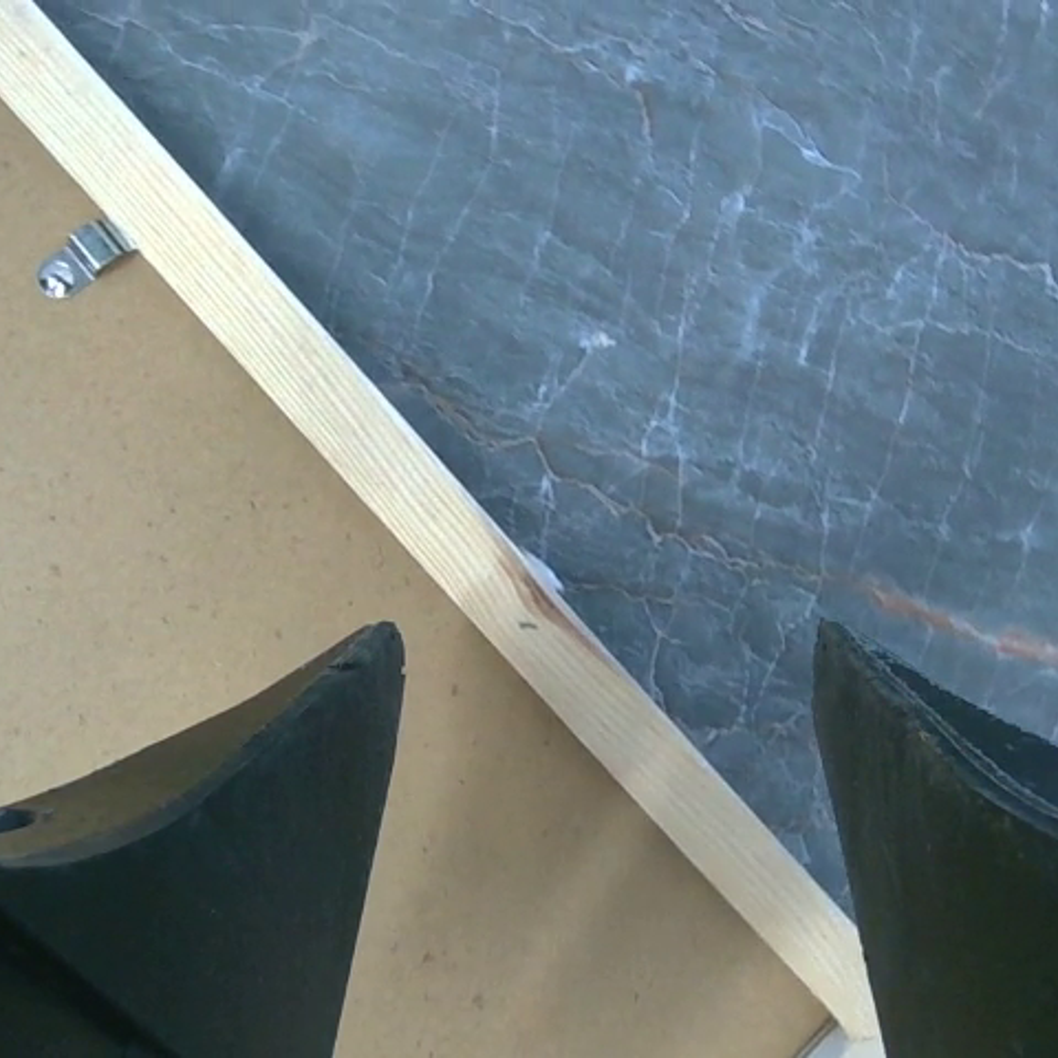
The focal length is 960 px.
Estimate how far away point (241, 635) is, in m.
0.18
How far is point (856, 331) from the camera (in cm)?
21.3
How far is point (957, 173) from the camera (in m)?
0.22
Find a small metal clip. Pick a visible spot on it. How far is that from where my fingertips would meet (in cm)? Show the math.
Where the fingertips would meet: pixel (605, 642), depth ~ 14.9 cm
Small metal clip: pixel (93, 247), depth ~ 17.4 cm
Ahead = object depth - fingertip depth = 17.4 - 14.9 = 2.5 cm
Right of the fingertips ~ -9.5 cm
Down from the fingertips ~ -7.0 cm
Total distance = sqrt(ahead**2 + right**2 + down**2) = sqrt(2.5**2 + (-9.5)**2 + (-7.0)**2) = 12.1 cm
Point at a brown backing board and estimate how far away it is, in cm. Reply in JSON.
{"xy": [29, 538], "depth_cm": 17.5}
